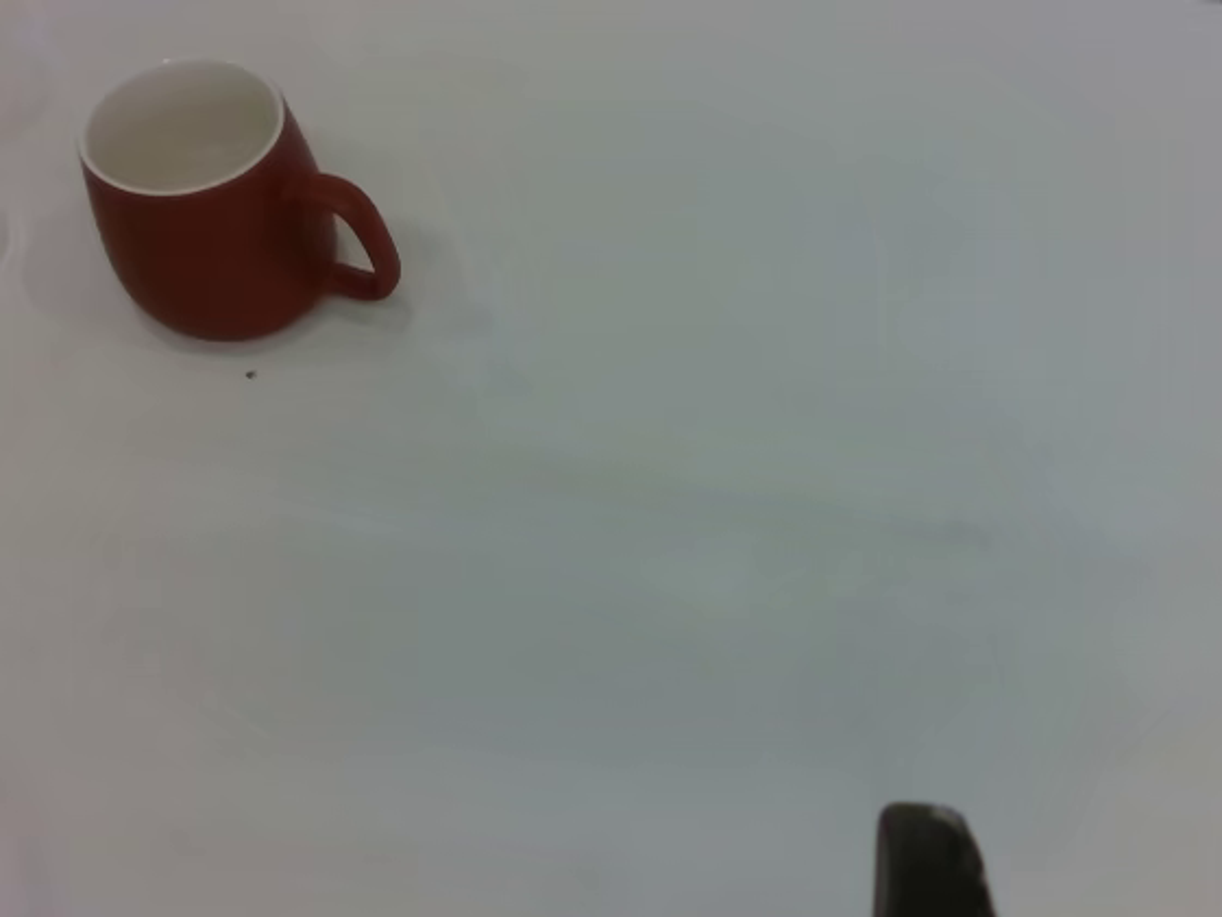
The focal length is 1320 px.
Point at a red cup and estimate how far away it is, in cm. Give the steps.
Pixel: (208, 197)
Endpoints: (102, 236), (317, 167)
Size in the image = √((317 - 102)² + (236 - 167)²) = 226 px
Real size ≈ 8.9 cm
Distance from the camera = focal length · real size / size in the image = 1320 · 8.9 / 226 = 52.0 cm
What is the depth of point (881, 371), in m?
0.585
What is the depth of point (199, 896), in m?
0.463
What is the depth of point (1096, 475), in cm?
55.8
